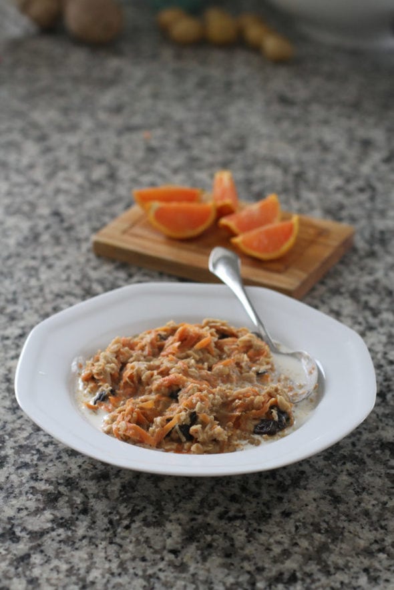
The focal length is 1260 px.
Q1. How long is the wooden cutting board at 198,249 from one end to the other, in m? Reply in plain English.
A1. Roughly 0.198 m at its longest.

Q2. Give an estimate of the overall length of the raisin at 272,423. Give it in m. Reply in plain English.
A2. Roughly 0.024 m.

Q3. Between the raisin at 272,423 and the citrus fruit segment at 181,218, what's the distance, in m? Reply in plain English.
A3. Close to 0.277 m.

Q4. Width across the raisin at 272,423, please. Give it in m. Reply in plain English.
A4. Close to 0.015 m.

